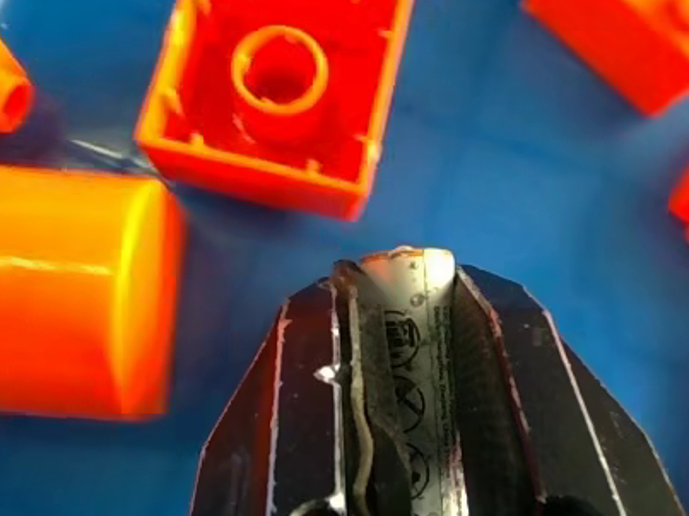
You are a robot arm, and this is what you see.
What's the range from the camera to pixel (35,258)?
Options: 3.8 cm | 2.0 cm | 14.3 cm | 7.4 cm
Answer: 7.4 cm
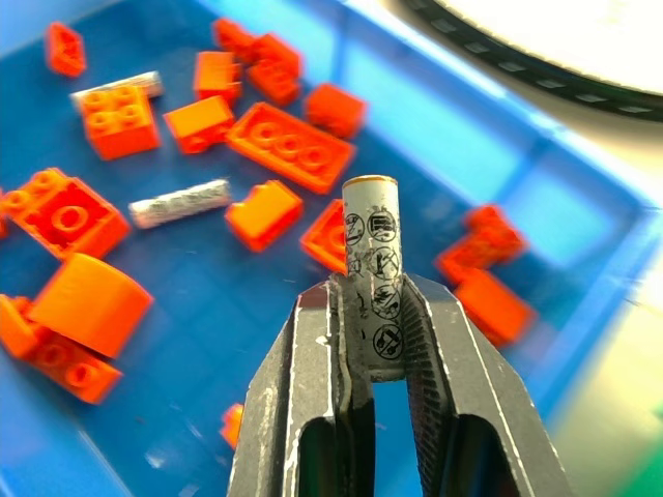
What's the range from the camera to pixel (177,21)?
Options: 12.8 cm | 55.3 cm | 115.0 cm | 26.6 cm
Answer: 26.6 cm
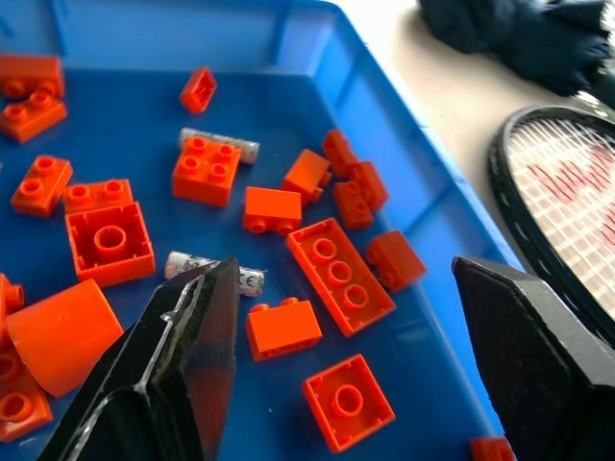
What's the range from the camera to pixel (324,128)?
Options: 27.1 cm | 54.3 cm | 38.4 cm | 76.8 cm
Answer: 27.1 cm
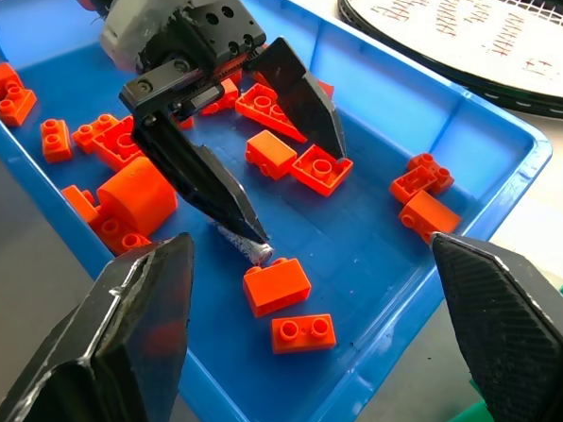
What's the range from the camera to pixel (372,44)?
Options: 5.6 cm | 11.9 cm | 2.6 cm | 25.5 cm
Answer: 25.5 cm
